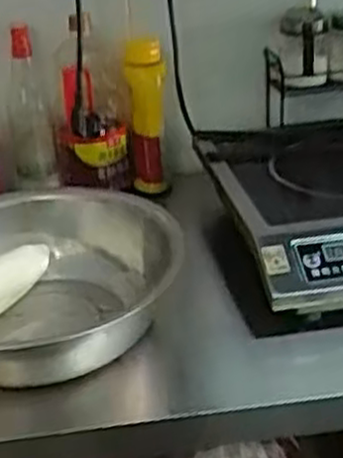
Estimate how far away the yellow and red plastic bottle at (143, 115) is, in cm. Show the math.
Edges: (144, 36), (147, 194)
Physical size ≈ 24.7 cm
Apparent size = √((147 − 144)² + (194 − 36)²) = 158 px
Focal length ≈ 780 px
Depth = focal length × physical size / apparent size = 780 × 24.7 / 158 = 121.9 cm
